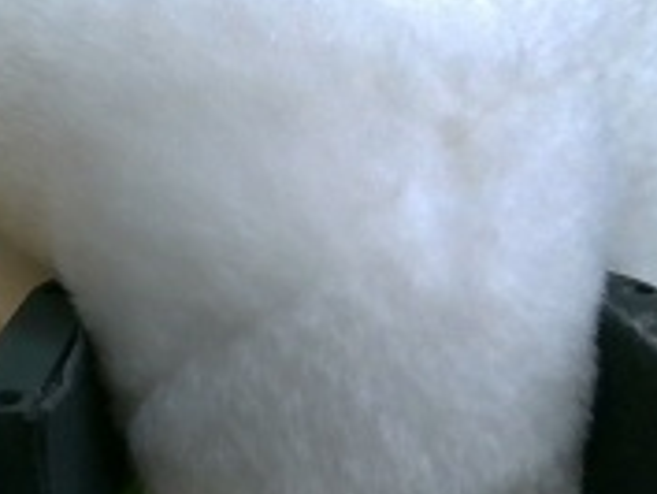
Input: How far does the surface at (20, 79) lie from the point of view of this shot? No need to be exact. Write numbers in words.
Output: ten centimetres
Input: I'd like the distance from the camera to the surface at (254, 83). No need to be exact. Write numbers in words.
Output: nine centimetres
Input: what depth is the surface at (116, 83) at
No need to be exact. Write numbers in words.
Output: nine centimetres
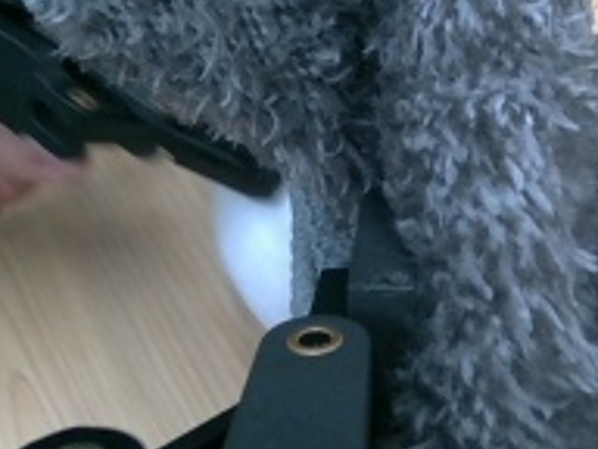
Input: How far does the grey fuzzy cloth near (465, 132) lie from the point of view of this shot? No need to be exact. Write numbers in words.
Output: eight centimetres
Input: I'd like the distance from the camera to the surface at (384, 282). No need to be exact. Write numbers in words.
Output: eight centimetres
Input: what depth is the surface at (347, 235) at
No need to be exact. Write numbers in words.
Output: ten centimetres
